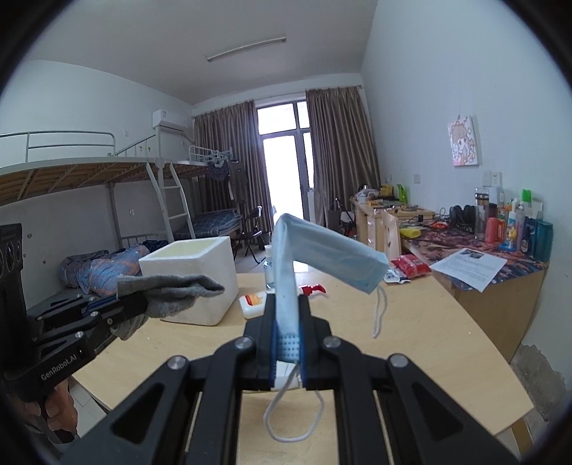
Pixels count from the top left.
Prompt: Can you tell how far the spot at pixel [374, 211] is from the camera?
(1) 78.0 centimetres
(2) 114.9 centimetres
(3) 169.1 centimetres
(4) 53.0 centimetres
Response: 3

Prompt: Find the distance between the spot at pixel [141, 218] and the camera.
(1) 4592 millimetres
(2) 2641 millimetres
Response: 2

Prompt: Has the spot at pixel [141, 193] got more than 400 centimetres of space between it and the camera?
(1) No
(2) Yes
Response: 1

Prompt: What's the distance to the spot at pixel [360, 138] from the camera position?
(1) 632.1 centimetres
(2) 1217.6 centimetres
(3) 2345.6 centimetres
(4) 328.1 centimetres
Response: 4

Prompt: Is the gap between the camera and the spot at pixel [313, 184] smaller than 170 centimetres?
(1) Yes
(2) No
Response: 2

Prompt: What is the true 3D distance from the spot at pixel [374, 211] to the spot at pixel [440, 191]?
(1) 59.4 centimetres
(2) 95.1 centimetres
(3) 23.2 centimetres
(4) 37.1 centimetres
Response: 1

